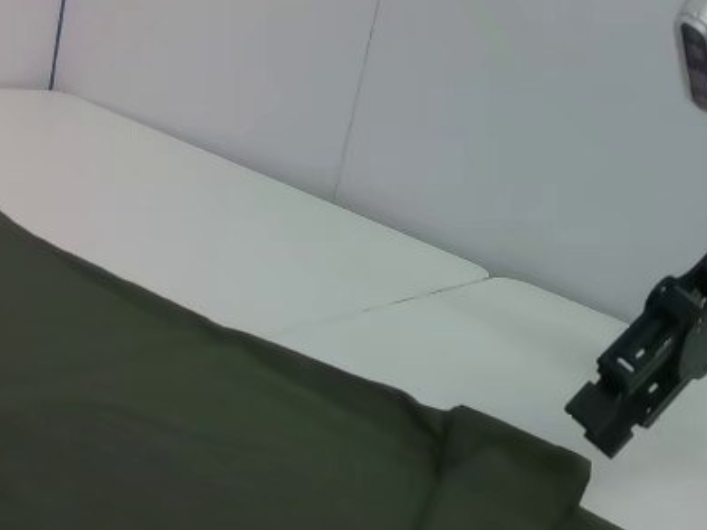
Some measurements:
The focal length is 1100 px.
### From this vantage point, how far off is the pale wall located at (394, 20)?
~101.2 cm

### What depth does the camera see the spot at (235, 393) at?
~60.5 cm

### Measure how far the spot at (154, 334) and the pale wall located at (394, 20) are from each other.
~47.1 cm

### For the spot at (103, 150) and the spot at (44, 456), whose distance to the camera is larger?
the spot at (103, 150)

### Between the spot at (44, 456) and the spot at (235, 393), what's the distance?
~12.9 cm

